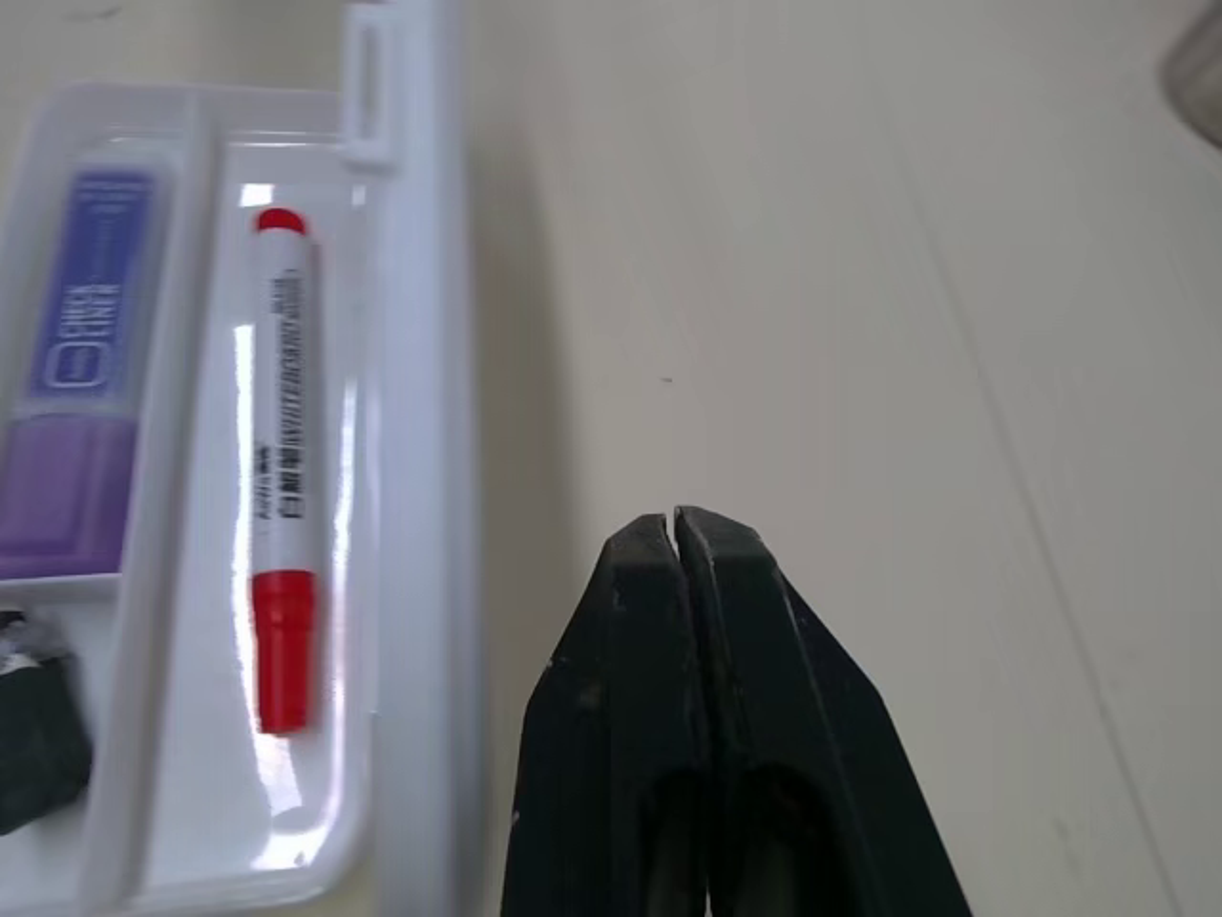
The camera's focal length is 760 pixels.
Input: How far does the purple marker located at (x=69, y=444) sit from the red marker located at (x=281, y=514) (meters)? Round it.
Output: 0.05 meters
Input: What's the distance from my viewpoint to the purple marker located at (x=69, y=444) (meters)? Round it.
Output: 0.16 meters
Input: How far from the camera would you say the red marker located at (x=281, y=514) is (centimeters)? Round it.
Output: 16 centimeters
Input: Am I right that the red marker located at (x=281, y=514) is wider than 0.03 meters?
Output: No
